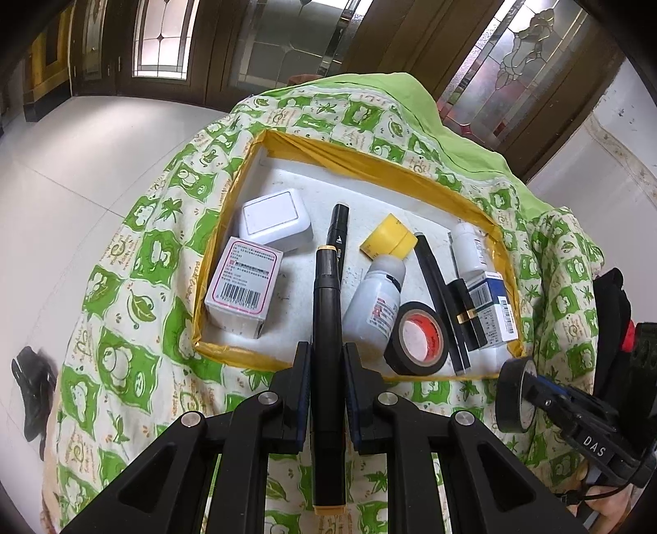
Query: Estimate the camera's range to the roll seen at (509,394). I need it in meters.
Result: 0.12 m
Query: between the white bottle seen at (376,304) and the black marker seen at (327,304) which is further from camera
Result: the white bottle
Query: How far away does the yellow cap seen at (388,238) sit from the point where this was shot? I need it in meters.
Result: 0.19 m
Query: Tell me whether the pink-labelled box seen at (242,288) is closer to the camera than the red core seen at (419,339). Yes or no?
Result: yes
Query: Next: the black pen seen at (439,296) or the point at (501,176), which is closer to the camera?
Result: the black pen seen at (439,296)
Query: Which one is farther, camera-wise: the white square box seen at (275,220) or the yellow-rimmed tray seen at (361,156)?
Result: the yellow-rimmed tray
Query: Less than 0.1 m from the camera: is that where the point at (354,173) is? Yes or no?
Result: no
